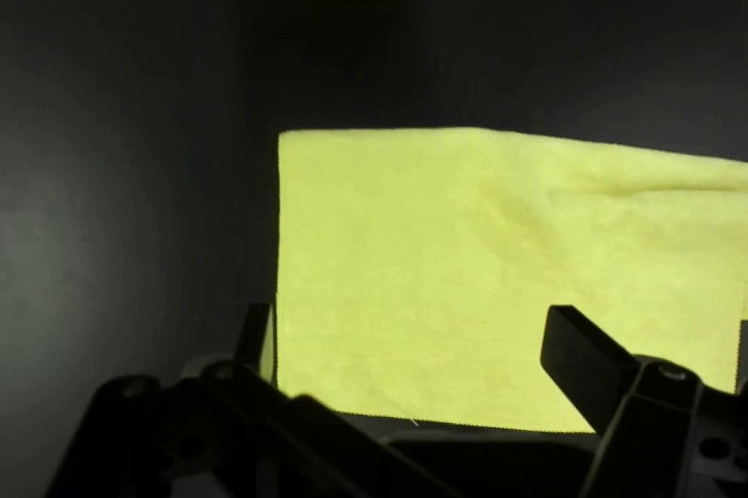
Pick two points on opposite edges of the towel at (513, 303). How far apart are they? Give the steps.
Actual span: about 19.0 cm
Opposite edges: (508, 428), (520, 133)
Apparent span = sqrt((520 - 508)^2 + (428 - 133)^2) = 295 px
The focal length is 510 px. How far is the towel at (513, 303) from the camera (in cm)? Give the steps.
Distance from the camera = focal length * actual span / apparent span = 510 * 19.0 / 295 = 32.8 cm
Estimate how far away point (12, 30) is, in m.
0.351
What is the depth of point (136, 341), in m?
0.372
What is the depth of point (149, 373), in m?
0.374
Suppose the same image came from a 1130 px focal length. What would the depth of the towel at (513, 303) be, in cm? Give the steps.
Distance from the camera = focal length * actual span / apparent span = 1130 * 19.0 / 295 = 72.8 cm
